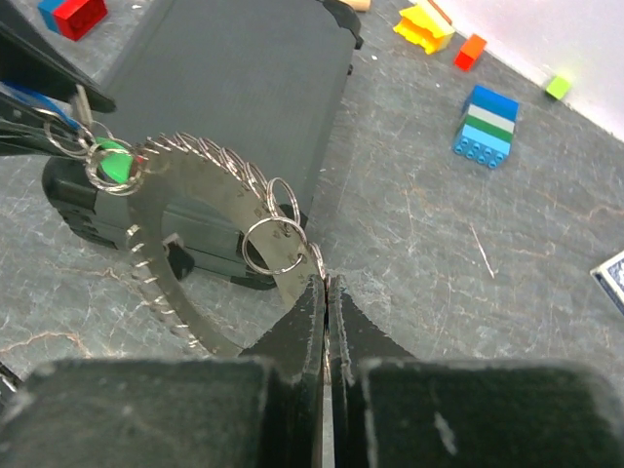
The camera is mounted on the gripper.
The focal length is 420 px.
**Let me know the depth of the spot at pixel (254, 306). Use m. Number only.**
0.419

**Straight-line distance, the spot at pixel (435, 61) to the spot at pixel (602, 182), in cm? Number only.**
28.9

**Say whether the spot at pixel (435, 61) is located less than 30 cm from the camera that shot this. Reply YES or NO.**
NO.

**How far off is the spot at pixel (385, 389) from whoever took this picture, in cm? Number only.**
3.2

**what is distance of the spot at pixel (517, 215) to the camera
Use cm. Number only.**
51.4

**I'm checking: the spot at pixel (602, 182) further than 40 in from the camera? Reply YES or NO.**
NO.

